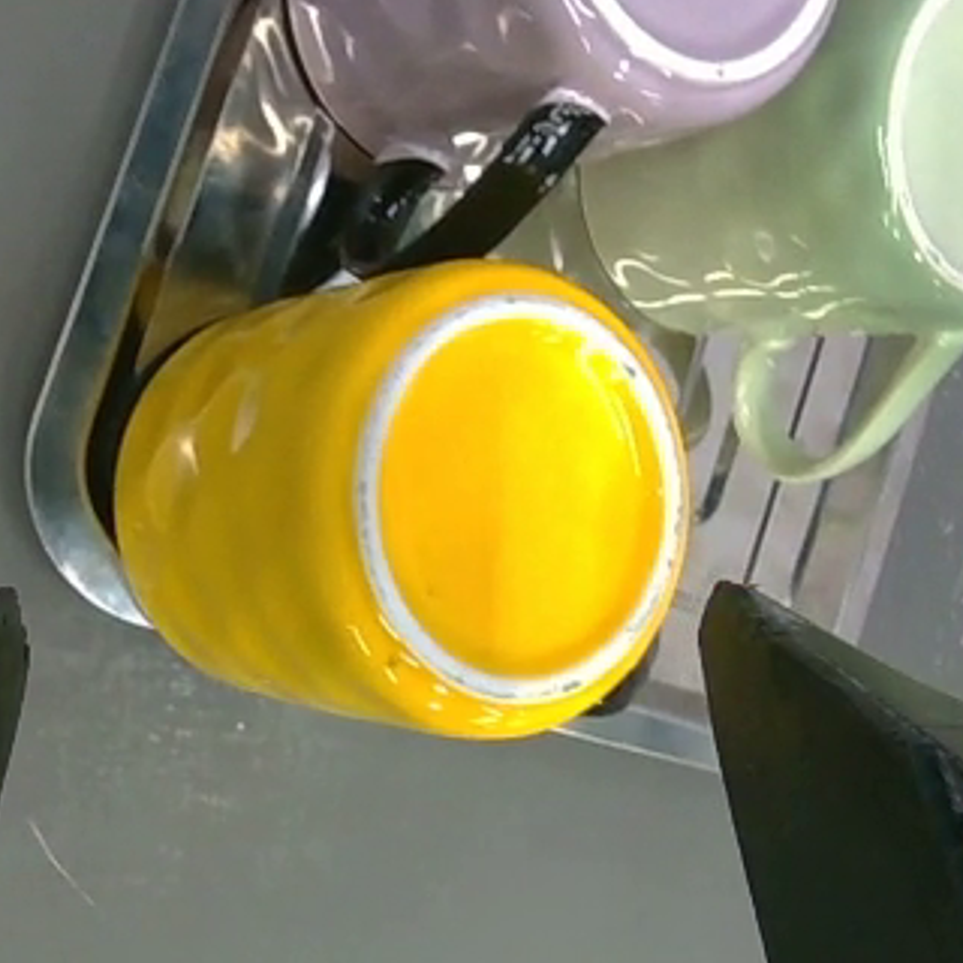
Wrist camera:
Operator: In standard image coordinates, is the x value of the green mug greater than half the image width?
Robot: yes
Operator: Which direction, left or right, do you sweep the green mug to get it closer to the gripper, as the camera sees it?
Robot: left
